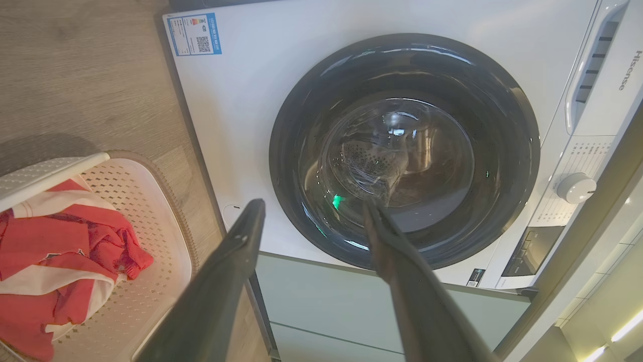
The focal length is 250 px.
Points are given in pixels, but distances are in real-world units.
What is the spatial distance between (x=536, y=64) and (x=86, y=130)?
2.275 feet

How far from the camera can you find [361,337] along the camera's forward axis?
0.875m

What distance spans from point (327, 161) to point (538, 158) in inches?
14.24

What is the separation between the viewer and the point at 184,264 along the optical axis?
1.437 feet

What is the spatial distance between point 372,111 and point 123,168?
0.402 metres

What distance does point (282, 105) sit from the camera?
0.443 meters

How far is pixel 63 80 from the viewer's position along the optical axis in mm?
344

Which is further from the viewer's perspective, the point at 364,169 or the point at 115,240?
the point at 364,169

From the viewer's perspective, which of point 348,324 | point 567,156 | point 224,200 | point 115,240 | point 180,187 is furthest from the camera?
point 348,324

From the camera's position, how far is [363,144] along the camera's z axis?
0.501 metres

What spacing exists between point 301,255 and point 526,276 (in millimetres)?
564

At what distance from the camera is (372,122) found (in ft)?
1.544

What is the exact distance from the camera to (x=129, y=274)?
414 millimetres

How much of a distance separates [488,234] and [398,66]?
36.6cm

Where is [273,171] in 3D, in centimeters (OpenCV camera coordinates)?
(-9.7, -0.5, 51.3)

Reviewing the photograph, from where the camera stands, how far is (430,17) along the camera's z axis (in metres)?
0.345

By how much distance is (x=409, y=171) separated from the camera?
0.504m

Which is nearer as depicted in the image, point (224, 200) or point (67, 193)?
point (67, 193)

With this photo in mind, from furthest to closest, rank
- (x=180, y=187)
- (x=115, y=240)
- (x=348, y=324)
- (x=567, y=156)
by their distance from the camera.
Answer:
(x=348, y=324) → (x=180, y=187) → (x=567, y=156) → (x=115, y=240)

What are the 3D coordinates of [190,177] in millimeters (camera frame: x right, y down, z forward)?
(-322, 8, 611)

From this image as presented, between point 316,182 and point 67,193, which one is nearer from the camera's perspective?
point 67,193

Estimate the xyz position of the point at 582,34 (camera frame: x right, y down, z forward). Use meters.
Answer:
(0.354, -0.188, 0.307)

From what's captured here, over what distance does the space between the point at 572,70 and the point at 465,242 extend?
1.108 ft
